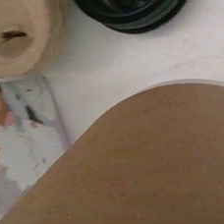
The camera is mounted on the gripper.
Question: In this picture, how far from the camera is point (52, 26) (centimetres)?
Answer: 26.7 centimetres

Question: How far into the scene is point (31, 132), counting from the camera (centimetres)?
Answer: 29.7 centimetres

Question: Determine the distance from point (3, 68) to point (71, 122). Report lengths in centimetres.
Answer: 8.5 centimetres

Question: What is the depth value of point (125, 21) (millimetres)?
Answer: 266 millimetres

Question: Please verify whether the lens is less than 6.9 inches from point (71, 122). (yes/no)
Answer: no

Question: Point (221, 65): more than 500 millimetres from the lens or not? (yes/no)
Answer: no

